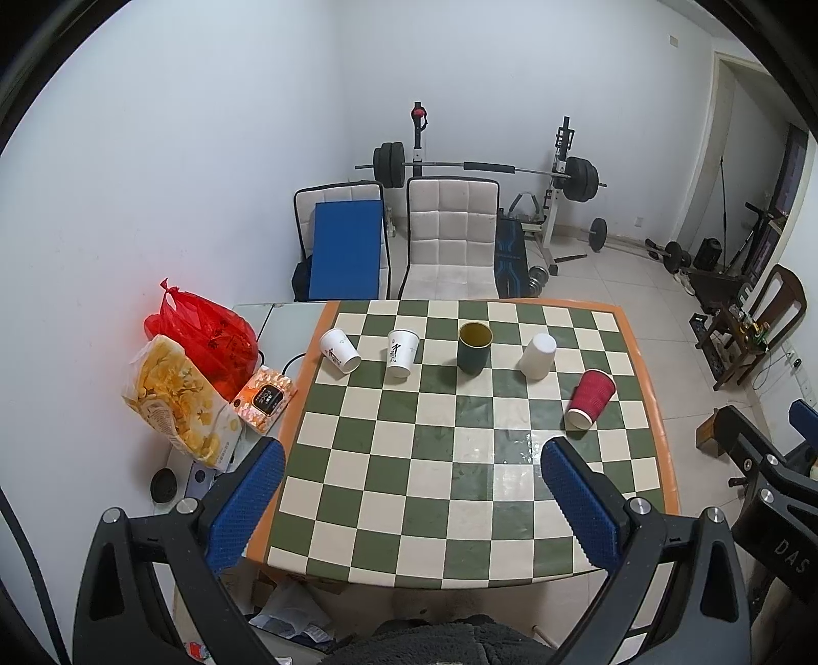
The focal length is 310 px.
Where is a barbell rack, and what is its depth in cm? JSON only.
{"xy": [486, 168], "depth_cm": 175.9}
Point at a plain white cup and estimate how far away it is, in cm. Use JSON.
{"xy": [537, 356], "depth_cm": 63.1}
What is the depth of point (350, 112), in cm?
174.2
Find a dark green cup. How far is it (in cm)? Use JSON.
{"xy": [474, 347], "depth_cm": 61.0}
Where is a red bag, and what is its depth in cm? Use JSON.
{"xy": [205, 335], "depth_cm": 57.9}
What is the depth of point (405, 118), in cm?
178.6
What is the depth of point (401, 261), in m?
2.144
